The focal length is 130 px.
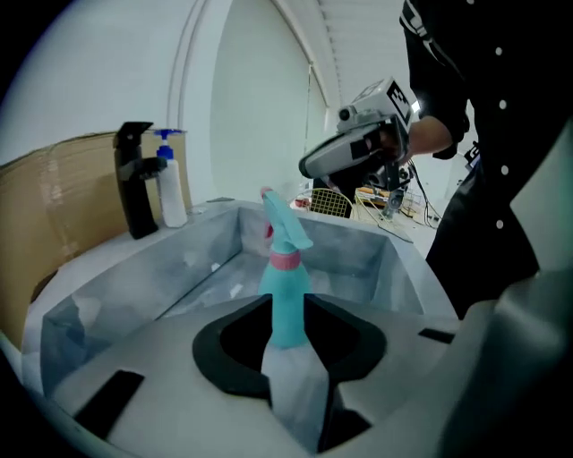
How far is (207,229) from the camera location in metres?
0.248

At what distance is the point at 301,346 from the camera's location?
0.159 meters

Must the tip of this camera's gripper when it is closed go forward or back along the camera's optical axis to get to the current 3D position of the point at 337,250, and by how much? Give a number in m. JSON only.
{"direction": "forward", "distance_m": 0.166}

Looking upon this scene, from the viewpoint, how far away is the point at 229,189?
71.6 centimetres

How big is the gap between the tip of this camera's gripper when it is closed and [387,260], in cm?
19.3

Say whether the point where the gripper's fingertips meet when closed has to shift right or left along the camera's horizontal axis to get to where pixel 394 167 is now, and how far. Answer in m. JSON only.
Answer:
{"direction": "right", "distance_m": 0.138}

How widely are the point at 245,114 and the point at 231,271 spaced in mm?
856

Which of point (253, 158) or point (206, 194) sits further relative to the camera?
point (253, 158)

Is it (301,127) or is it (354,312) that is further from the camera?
(301,127)

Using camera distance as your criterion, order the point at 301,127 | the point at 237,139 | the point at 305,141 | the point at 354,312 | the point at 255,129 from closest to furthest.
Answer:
the point at 354,312
the point at 237,139
the point at 255,129
the point at 301,127
the point at 305,141

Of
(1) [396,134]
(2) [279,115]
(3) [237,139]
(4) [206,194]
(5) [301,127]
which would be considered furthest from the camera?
(5) [301,127]

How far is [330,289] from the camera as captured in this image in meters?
0.258

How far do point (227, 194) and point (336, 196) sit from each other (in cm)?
87.0

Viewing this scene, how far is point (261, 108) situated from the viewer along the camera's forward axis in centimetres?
75.0

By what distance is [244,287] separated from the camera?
258 millimetres

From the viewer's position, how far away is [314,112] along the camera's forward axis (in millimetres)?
1890

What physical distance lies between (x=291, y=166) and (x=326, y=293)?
59.86 inches

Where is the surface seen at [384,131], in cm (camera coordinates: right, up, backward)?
(11.3, 11.2, -11.7)

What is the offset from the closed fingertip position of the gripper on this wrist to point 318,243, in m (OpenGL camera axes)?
(0.059, 0.018, -0.175)

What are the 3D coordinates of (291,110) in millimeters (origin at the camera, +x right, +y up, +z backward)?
(45, 1225, -1153)

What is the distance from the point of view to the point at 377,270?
9.38 inches

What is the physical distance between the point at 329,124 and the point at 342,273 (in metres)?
3.832

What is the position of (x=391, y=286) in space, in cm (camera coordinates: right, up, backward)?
(15.5, -8.9, -16.1)

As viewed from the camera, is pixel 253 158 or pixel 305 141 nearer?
pixel 253 158

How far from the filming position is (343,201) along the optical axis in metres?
1.097

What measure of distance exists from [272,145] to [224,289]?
3.657 feet

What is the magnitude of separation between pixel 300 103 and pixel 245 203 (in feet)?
5.798
